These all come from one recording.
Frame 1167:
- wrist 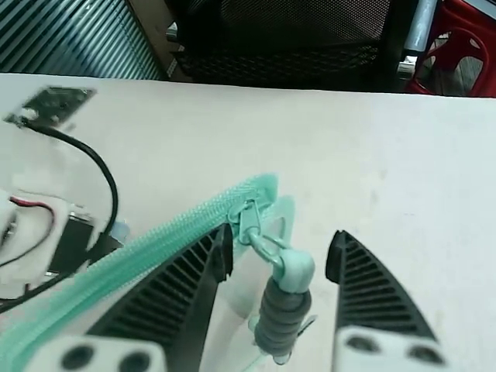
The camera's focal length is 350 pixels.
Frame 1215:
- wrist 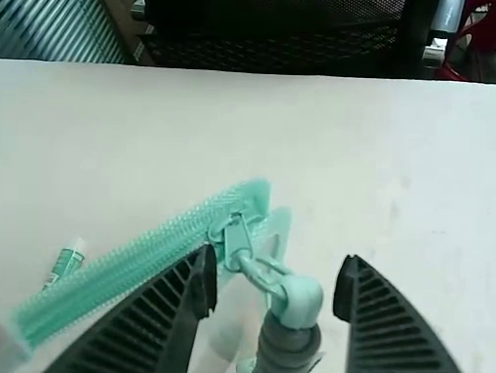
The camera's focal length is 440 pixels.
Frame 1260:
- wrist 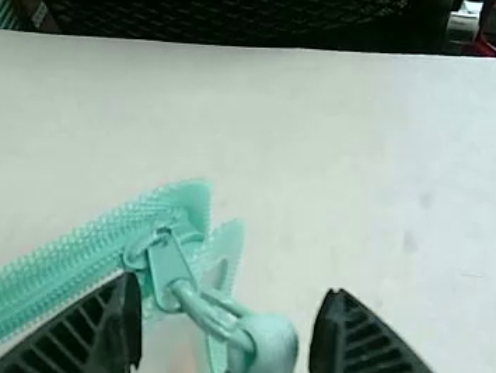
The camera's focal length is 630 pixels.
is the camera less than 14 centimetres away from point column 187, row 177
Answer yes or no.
No
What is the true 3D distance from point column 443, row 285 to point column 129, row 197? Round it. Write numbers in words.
Seventeen centimetres
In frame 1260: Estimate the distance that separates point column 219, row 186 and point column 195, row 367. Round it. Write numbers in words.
Ten centimetres
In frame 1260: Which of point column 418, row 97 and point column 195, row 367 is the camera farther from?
Point column 418, row 97
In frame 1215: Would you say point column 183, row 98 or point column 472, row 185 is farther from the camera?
Point column 183, row 98
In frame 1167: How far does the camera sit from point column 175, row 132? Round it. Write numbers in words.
Forty centimetres
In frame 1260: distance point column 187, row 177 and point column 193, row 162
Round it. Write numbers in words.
One centimetre
